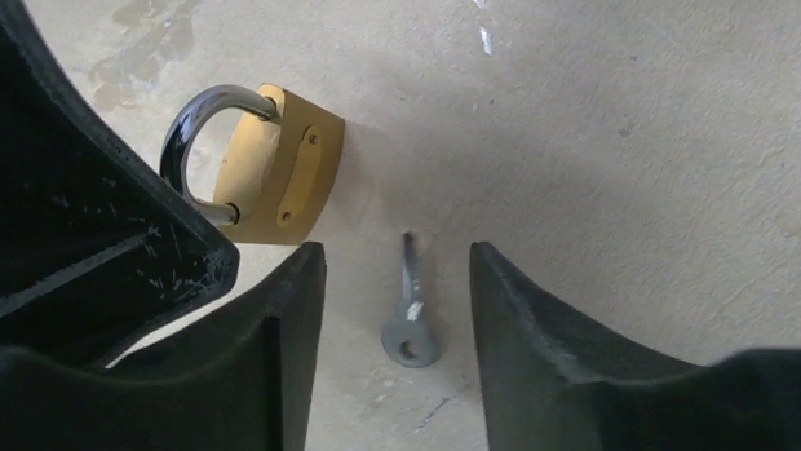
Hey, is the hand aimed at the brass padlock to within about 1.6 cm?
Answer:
No
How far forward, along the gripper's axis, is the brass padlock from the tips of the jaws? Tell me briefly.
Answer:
That'd be 3.1 cm.
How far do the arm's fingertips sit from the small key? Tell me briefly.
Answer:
About 4.6 cm.
